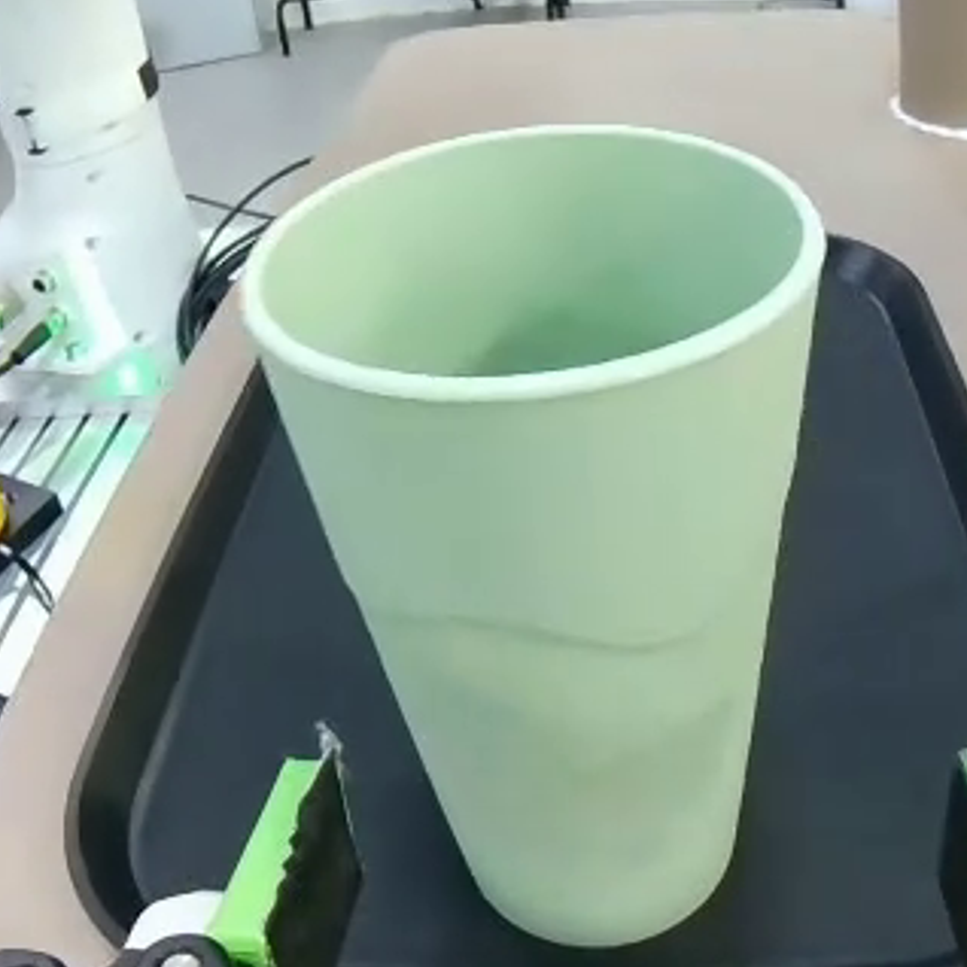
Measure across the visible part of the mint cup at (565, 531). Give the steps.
Physical size ≈ 7.1 cm
Edges: (315, 497), (773, 560)
Apparent size = √((773 - 315)² + (560 - 497)²) = 462 px
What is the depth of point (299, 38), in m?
3.903
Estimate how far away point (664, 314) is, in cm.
20.1
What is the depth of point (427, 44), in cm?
78.3
